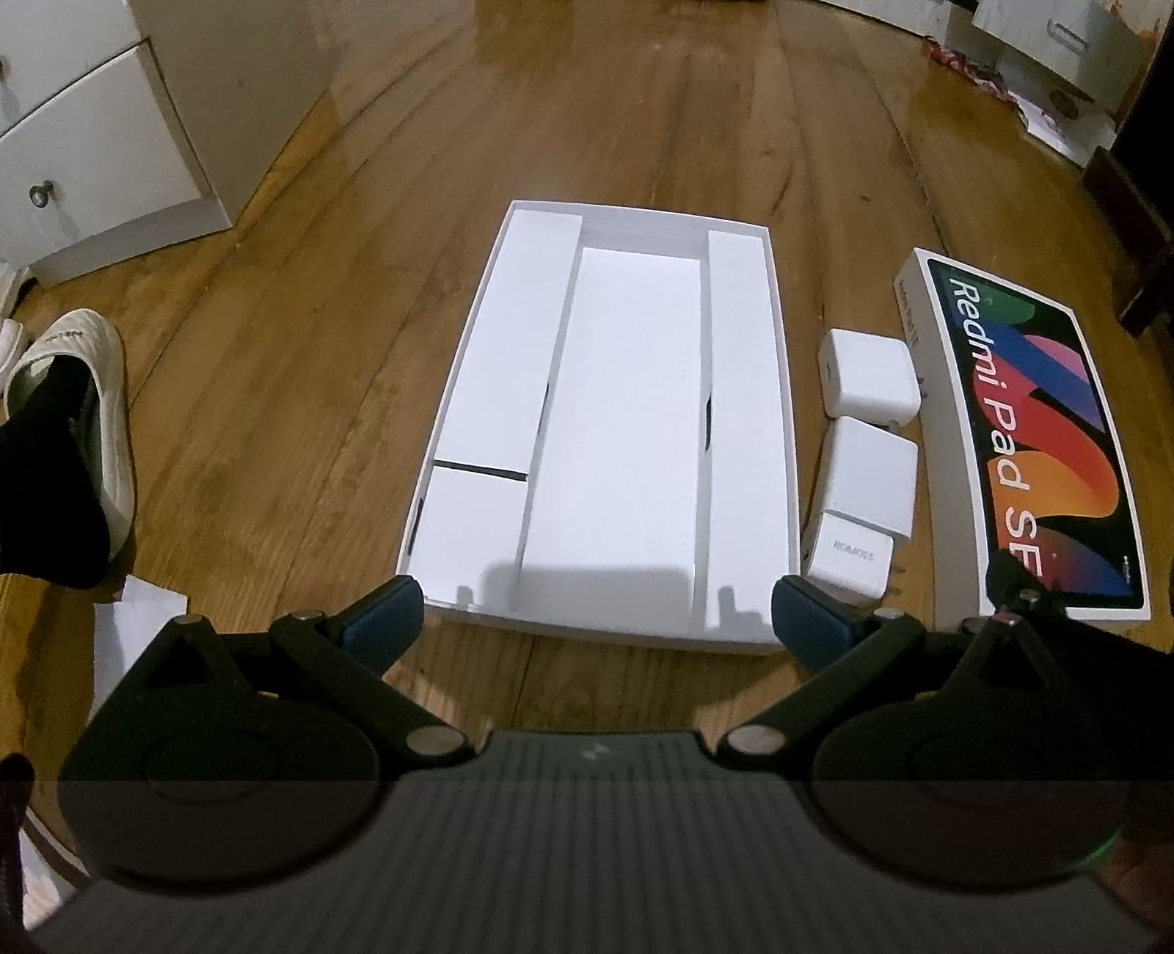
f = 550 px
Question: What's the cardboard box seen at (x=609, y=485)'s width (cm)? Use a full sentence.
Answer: The breadth of the cardboard box seen at (x=609, y=485) is about 17.3cm.

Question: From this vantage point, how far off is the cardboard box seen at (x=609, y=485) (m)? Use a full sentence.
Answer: The cardboard box seen at (x=609, y=485) lies at roughly 0.277m from the camera.

